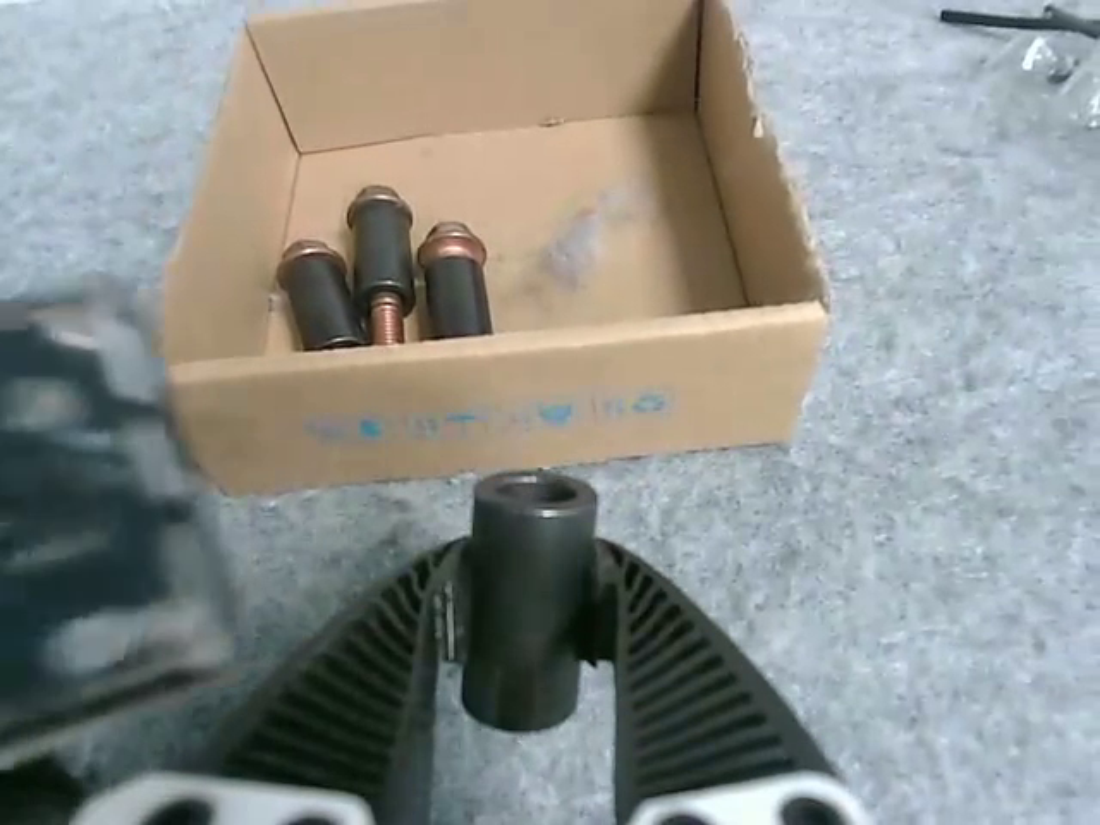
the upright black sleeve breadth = 0.02 metres
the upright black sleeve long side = 0.04 metres
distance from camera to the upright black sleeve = 0.11 metres
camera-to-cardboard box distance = 0.18 metres
